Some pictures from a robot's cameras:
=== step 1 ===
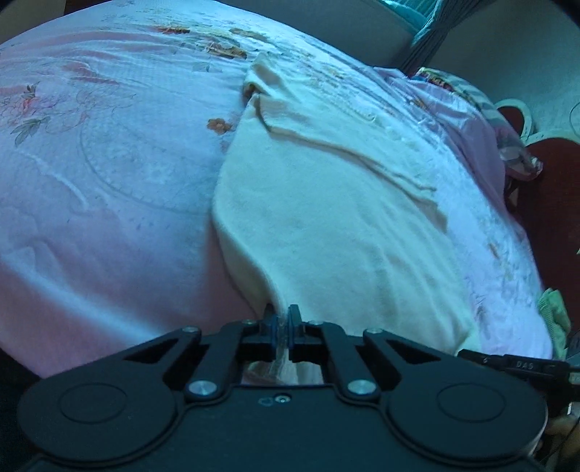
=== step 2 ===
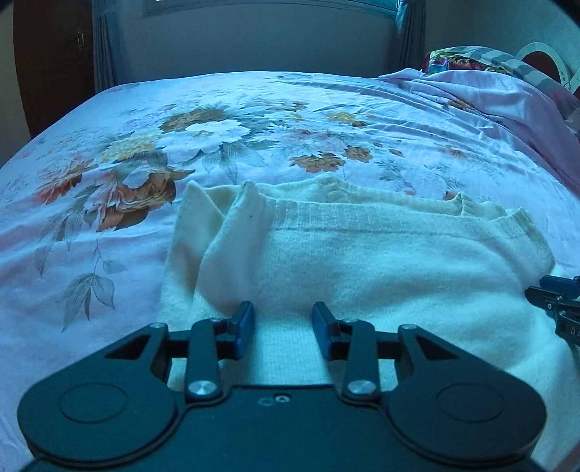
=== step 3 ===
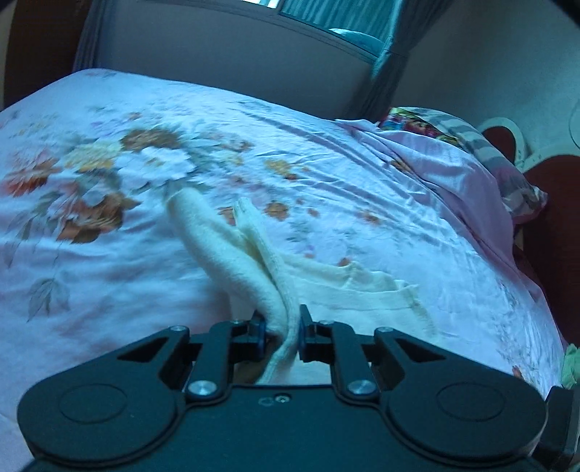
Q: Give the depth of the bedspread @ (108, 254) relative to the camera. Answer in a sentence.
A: The bedspread @ (108, 254) sits 25.0 centimetres from the camera.
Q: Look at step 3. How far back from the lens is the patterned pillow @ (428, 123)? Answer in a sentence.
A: The depth of the patterned pillow @ (428, 123) is 89.1 centimetres.
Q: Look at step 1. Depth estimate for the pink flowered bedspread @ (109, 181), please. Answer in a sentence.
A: From where the picture was taken, the pink flowered bedspread @ (109, 181) is about 17.8 centimetres away.
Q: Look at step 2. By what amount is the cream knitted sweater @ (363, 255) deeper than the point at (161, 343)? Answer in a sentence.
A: The cream knitted sweater @ (363, 255) is farther from the camera than the point at (161, 343) by 11.3 centimetres.
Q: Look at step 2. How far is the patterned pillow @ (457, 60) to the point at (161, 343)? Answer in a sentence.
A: From the patterned pillow @ (457, 60) to the point at (161, 343) it is 113.2 centimetres.
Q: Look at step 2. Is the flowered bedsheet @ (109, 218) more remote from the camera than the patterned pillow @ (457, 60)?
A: nope
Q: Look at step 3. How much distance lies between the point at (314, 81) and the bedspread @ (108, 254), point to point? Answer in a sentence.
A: The point at (314, 81) and the bedspread @ (108, 254) sit about 173.0 centimetres from each other.
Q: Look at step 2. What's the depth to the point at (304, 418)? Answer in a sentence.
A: Seen from the camera, the point at (304, 418) lies at a depth of 5.1 centimetres.
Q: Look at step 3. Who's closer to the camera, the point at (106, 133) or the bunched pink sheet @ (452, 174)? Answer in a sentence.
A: Out of the point at (106, 133) and the bunched pink sheet @ (452, 174), closest to the camera is the point at (106, 133).
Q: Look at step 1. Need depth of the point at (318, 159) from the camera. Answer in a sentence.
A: Measured from the camera, the point at (318, 159) is 32.3 centimetres away.
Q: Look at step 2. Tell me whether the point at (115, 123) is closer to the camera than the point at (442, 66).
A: yep
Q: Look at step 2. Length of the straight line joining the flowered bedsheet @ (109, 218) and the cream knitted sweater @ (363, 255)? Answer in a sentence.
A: As the crow flies, the flowered bedsheet @ (109, 218) to the cream knitted sweater @ (363, 255) is 23.7 centimetres.
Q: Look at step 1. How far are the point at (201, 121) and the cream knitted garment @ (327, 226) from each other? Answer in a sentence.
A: Taking depth into account, the point at (201, 121) and the cream knitted garment @ (327, 226) are 18.2 centimetres apart.
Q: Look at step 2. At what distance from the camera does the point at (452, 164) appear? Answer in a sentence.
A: The picture puts the point at (452, 164) at a depth of 34.3 centimetres.
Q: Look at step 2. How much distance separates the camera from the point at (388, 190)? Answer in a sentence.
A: The distance from the camera to the point at (388, 190) is 27.0 centimetres.
